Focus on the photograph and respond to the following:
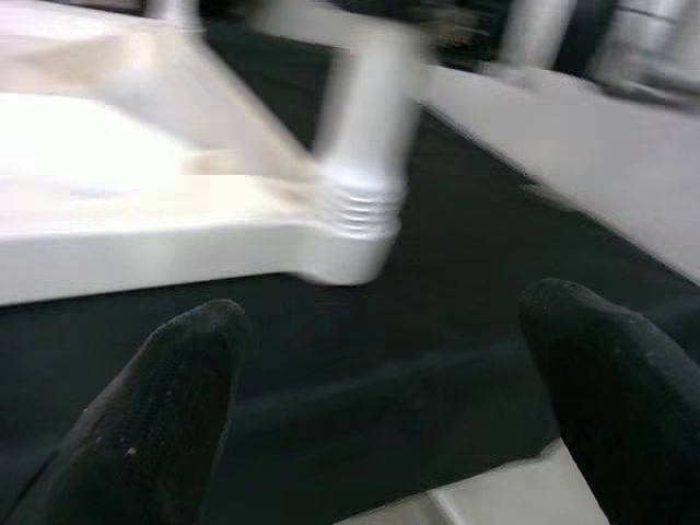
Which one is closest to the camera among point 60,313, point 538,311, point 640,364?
point 640,364

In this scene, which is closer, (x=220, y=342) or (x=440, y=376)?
(x=220, y=342)

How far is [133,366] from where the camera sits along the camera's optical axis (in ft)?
0.22

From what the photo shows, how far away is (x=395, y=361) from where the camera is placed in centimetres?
24.3

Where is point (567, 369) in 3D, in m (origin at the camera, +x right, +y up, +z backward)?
(0.039, -0.019, -0.080)

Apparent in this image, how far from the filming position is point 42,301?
209 mm

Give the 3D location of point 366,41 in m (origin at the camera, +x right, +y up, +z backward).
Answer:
(0.008, 0.103, -0.206)

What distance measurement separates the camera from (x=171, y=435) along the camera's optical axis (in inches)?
2.48

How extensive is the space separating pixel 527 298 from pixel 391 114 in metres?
0.15

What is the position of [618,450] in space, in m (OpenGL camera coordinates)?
(0.041, -0.029, -0.067)

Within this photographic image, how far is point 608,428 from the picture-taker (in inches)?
2.72

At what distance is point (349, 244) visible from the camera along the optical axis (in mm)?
259

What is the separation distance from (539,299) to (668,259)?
0.54m

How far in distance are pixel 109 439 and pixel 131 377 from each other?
10 millimetres

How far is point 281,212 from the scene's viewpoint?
0.26 m

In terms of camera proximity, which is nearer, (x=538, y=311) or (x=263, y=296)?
(x=538, y=311)

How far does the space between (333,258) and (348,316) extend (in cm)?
3.5

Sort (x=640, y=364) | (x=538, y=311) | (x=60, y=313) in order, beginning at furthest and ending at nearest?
(x=60, y=313)
(x=538, y=311)
(x=640, y=364)

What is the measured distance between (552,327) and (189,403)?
2.64 inches

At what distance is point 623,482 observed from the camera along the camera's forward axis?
0.217 ft

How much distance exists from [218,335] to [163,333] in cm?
1.1

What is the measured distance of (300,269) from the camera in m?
0.27

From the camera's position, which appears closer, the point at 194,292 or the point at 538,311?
the point at 538,311
